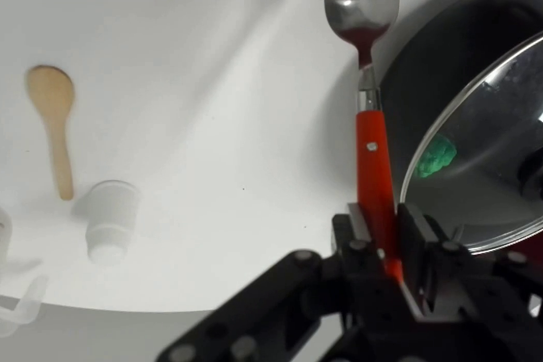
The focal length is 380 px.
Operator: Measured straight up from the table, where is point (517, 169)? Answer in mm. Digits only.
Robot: 95
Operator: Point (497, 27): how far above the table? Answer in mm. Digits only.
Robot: 57
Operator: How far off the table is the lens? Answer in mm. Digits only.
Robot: 294
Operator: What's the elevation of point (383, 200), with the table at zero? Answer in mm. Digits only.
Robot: 187
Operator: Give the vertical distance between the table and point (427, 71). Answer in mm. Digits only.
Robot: 55
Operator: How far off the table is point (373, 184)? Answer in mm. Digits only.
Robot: 180
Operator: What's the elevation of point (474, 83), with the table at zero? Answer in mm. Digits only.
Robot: 101
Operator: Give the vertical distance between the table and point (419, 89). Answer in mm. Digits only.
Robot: 61
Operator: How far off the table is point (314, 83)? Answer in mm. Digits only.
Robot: 0
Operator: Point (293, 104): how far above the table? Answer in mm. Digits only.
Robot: 0
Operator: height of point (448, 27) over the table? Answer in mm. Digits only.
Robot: 29
